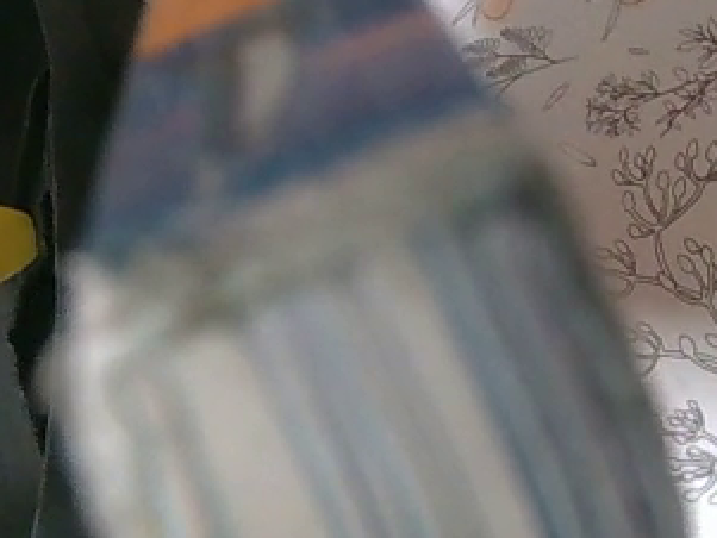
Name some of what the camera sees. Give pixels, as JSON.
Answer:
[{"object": "book", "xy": [348, 415]}]

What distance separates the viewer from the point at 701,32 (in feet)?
0.771

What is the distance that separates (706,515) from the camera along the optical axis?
0.762 ft

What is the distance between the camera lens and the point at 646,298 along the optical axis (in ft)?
0.806

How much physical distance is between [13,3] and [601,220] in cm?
24.8

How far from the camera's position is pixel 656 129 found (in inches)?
9.60

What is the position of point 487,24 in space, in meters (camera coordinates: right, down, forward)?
(0.040, -0.075, 0.286)

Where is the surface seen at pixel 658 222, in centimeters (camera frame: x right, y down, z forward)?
(8.0, -1.2, 24.3)

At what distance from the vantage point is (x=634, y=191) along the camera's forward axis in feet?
0.815

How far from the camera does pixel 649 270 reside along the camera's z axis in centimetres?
24.5

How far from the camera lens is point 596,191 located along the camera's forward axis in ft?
0.844

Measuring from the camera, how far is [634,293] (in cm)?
24.8
